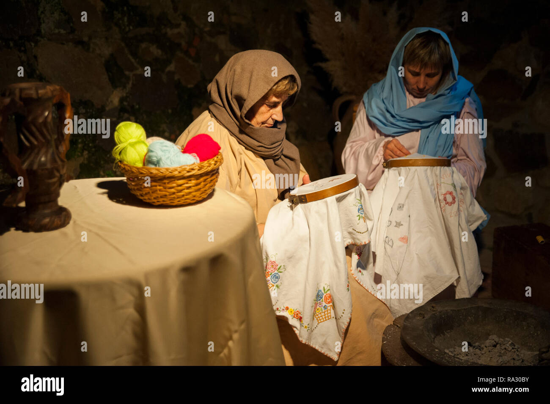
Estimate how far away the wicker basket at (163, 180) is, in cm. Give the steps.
Endpoints: (119, 169), (223, 160)
Real span ≈ 29.7 cm
Span in pixels = √((223 - 119)² + (169 - 160)²) = 104 px
Focal length ≈ 470 px
Depth = focal length × real span / span in pixels = 470 × 29.7 / 104 = 134.2 cm
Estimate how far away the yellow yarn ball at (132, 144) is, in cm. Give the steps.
Endpoints: (130, 121), (130, 165)
Real span ≈ 12.9 cm
Span in pixels = 165 - 121 = 44 px
Depth = focal length × real span / span in pixels = 470 × 12.9 / 44 = 137.8 cm
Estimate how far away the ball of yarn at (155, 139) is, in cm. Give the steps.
Endpoints: (147, 143), (162, 137)
Real span ≈ 5.4 cm
Span in pixels = √((162 - 147)² + (143 - 137)²) = 16 px
Depth = focal length × real span / span in pixels = 470 × 5.4 / 16 = 158.6 cm
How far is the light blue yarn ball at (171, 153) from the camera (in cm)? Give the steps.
Endpoints: (145, 155), (198, 158)
Real span ≈ 15.1 cm
Span in pixels = √((198 - 145)² + (158 - 155)²) = 53 px
Depth = focal length × real span / span in pixels = 470 × 15.1 / 53 = 133.9 cm
